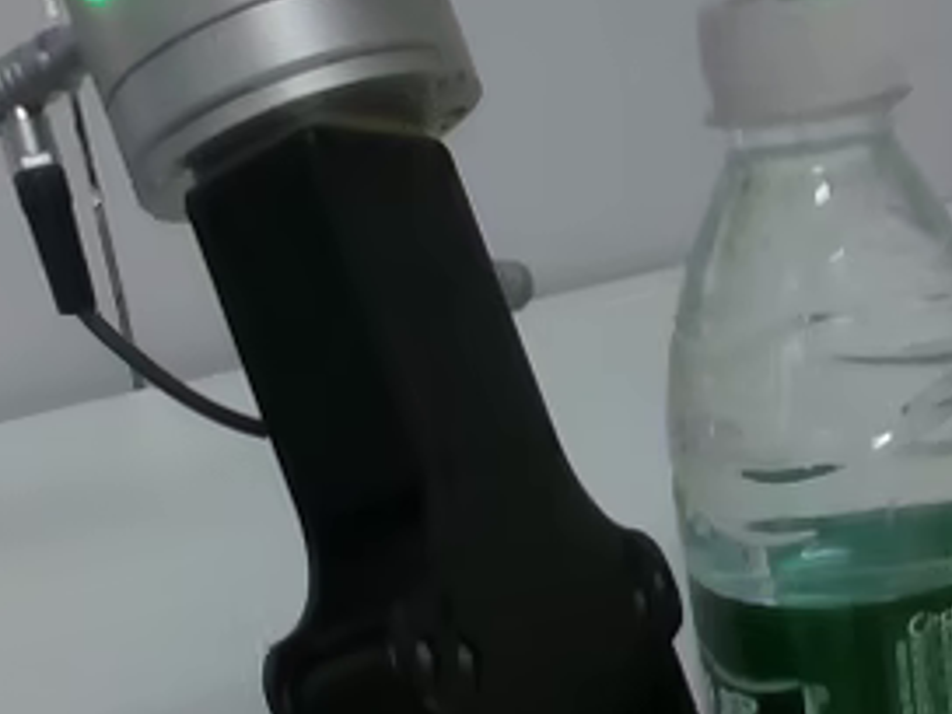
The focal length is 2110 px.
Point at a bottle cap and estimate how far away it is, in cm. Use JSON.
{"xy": [796, 47], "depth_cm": 32.9}
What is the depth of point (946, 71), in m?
0.970
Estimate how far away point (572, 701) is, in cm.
31.8
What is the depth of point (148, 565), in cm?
67.9
